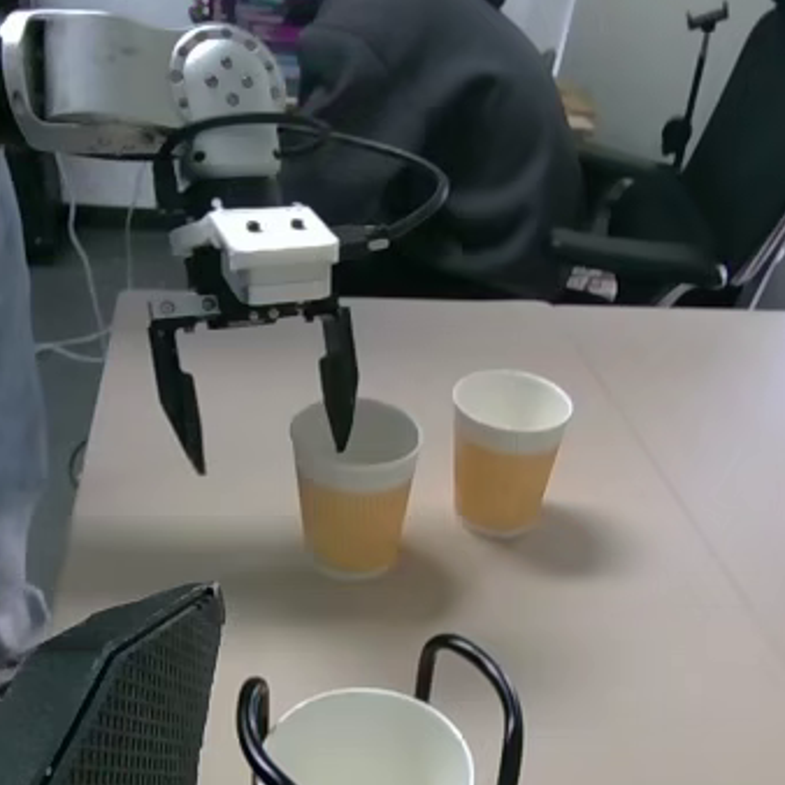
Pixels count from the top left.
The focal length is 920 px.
Guess the length of the smooth paper cup seen at [356, 491]. (Unit: centimetres) Reply in plain English. -> Roughly 8.7 cm at its longest.
What's the minimum gripper opening that fits around the smooth paper cup seen at [356, 491] (centimetres)? Reply in plain English. -> It's about 5.8 cm across.
